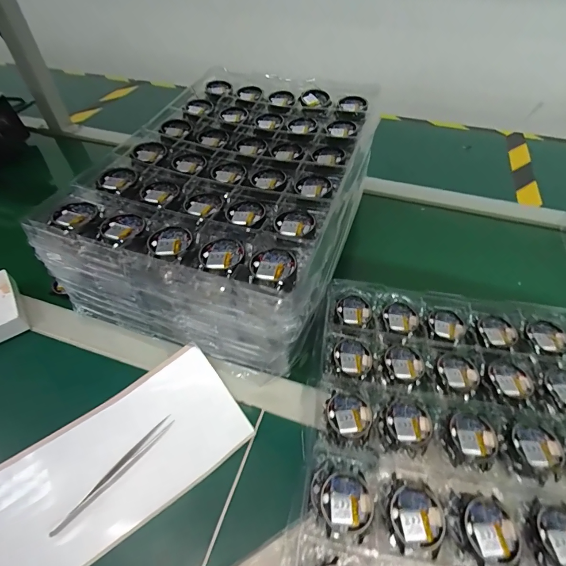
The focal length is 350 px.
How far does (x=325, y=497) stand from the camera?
0.952 ft

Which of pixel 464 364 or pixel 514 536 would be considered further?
pixel 464 364

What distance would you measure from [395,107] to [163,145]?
145.1 centimetres

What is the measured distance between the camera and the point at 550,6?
4.041ft

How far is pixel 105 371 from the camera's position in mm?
400

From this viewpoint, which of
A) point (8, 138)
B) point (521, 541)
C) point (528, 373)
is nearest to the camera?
point (521, 541)

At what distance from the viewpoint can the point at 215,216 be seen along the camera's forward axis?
1.203 feet

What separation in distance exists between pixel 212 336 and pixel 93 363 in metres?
0.164

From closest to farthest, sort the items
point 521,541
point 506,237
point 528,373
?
point 521,541
point 528,373
point 506,237

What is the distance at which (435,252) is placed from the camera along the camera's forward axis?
22.21 inches

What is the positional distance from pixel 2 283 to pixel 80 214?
198 mm

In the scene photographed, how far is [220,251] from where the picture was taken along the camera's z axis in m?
0.342

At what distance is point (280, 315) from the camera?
30.6cm

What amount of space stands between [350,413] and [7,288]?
474 mm

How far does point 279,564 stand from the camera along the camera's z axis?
284 millimetres

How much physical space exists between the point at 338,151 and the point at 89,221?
12.17 inches

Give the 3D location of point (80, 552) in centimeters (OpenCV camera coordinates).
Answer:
(-17.3, 23.0, 29.5)

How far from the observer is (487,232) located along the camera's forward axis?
57.1cm

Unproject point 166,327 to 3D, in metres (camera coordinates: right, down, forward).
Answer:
(-0.130, 0.050, 0.386)

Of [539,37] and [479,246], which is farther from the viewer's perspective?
[539,37]

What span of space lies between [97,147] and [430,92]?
1489 millimetres

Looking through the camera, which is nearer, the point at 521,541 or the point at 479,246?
the point at 521,541

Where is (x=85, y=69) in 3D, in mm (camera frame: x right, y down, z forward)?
(-592, -641, 1036)
